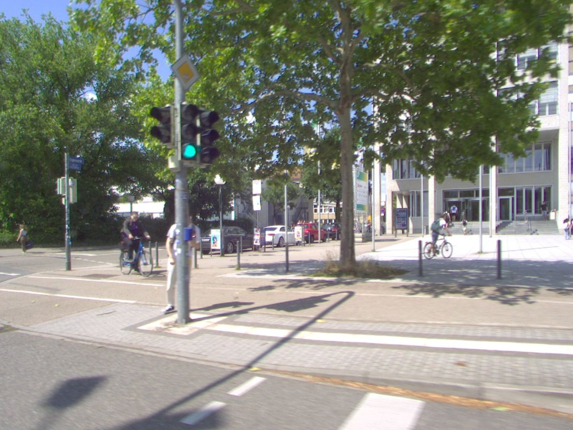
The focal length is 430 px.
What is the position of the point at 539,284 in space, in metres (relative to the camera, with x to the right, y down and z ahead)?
(4.95, 1.31, 8.59)

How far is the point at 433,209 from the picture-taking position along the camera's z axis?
43.1 meters

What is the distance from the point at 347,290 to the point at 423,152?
751cm

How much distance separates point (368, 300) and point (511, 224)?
130 ft

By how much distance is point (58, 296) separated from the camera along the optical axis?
29.9ft

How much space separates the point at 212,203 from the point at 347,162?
43.4 meters

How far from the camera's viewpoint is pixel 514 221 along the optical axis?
45.0 metres

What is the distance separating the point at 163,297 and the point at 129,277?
3.58 metres

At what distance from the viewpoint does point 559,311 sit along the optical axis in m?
6.08

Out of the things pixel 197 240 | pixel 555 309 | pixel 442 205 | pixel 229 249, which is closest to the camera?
pixel 555 309

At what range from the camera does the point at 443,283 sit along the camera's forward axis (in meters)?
8.63

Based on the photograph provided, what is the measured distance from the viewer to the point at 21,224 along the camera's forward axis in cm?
2886

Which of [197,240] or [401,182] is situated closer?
[197,240]

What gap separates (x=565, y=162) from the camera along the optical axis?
126ft

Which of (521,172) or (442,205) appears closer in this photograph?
(521,172)

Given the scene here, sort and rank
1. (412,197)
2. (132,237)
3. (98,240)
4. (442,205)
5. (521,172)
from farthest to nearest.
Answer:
(412,197), (442,205), (521,172), (98,240), (132,237)

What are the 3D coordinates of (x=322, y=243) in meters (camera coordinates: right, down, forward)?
(2.48, 1.96, 30.13)

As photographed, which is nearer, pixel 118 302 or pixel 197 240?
pixel 197 240

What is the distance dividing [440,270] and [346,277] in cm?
330

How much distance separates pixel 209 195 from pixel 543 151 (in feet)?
111

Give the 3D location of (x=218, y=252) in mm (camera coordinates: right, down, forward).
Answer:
(-3779, 1996, 23510)

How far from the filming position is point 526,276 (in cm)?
1048

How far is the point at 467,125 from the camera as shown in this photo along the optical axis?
9685 mm
